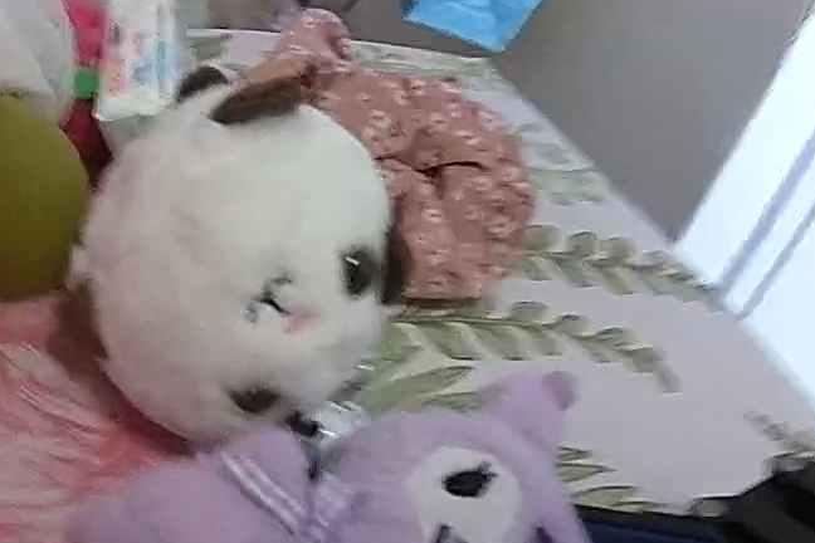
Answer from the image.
Query: Suppose the camera were aimed squarely at the green sponge. Which way, right or left, should it pan to center the white round cat plush?
[A] right
[B] left
Result: [A] right
Query: Which way should a wrist camera swing, right or left, to re-center its view from the white round cat plush to the green sponge?
[A] left
[B] right
Result: [A] left
Query: If this photo were flipped upside down, would the white round cat plush appear above the green sponge?
[A] no
[B] yes
Result: [B] yes
Query: If detections are sorted by top-left-origin y in descending order, which comes first, the green sponge or the white round cat plush?
[A] the white round cat plush
[B] the green sponge
Result: [A] the white round cat plush
